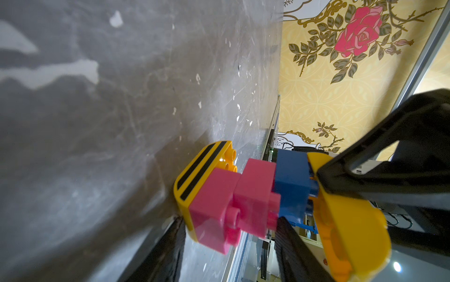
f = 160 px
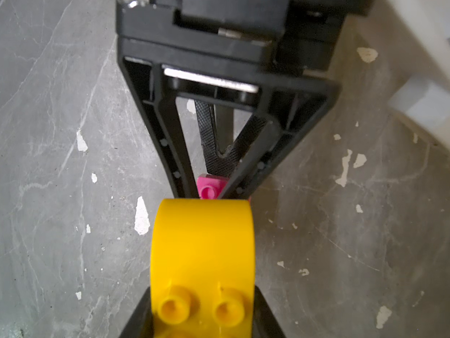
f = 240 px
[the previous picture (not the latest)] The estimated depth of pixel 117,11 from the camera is 0.057 m.
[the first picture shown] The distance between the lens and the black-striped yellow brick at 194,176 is 0.097 m.
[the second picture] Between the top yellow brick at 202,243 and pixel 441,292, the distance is 0.198 m.
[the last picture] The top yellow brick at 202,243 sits 0.076 m from the camera.
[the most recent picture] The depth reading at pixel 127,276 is 0.185 m.
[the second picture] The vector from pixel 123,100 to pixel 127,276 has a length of 0.125 m.
